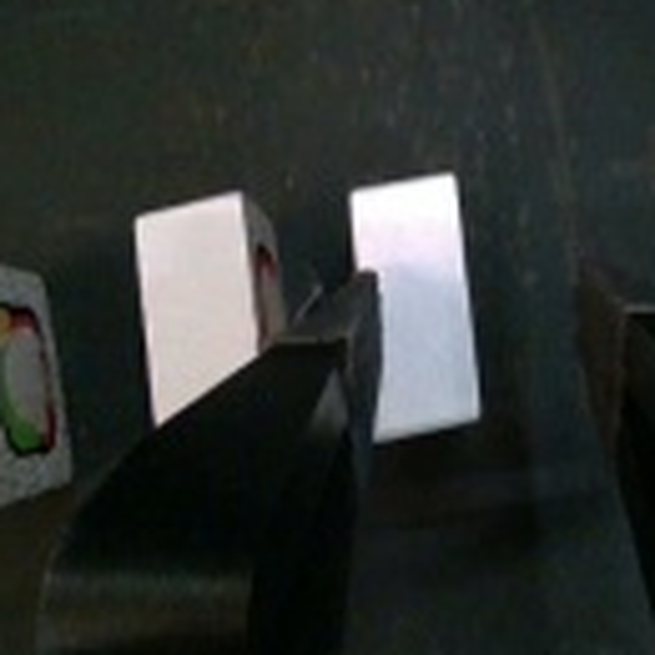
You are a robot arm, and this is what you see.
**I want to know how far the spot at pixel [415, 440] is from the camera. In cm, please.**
Roughly 18.4 centimeters.

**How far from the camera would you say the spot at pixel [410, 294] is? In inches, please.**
Roughly 6.0 inches.

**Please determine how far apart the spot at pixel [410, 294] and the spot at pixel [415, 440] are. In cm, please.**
Roughly 4.0 centimeters.

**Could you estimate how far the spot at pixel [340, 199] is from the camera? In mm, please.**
Roughly 189 millimeters.

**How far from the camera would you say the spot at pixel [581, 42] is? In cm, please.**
Roughly 18.8 centimeters.

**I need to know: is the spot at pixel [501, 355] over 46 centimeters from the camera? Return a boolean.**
False

